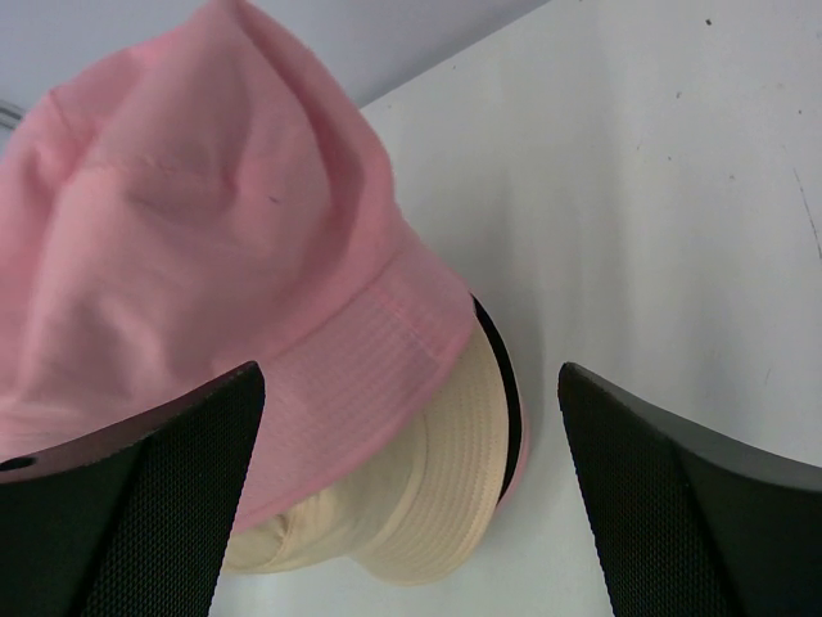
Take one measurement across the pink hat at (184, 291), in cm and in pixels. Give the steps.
Real size ≈ 21.8 cm
Endpoints: (62, 86), (306, 496)
Size in pixels = √((306 − 62)² + (496 − 86)²) = 477 px
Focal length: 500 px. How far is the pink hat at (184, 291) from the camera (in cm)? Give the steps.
Distance = focal length × real size / size in pixels = 500 × 21.8 / 477 = 22.9 cm
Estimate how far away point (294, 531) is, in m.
0.270
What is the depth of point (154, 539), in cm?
8.8
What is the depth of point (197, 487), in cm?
10.4
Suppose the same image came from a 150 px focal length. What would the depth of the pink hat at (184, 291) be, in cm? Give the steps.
Distance = focal length × real size / size in pixels = 150 × 21.8 / 477 = 6.9 cm
